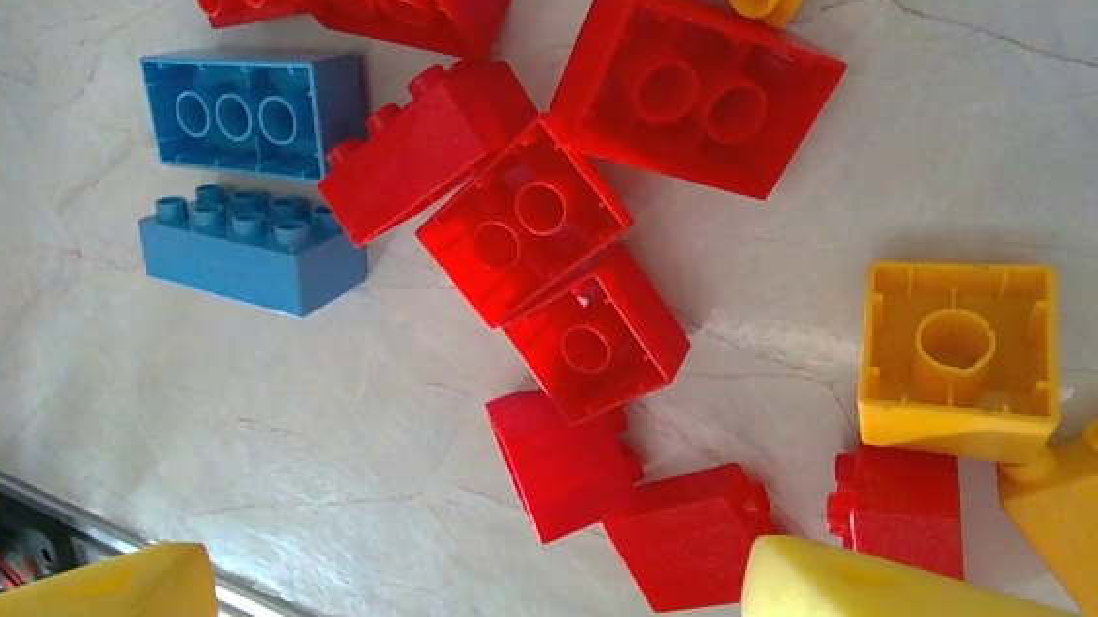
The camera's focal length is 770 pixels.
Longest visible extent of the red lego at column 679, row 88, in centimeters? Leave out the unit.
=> 5.0
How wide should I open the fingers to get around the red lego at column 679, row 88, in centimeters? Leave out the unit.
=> 3.3
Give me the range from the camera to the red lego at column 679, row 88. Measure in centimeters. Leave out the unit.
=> 15.1
